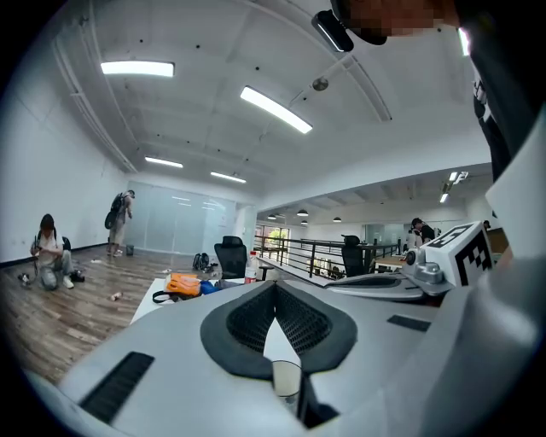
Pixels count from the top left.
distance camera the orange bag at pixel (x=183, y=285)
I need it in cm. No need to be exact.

46 centimetres.

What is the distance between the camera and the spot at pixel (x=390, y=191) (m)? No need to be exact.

4.11 metres.

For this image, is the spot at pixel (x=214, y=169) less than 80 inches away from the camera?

No.

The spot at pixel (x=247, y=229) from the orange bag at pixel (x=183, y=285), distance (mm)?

5296 millimetres.

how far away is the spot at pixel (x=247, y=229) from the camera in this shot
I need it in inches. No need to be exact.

224 inches.

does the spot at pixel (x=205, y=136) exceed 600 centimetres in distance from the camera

No.

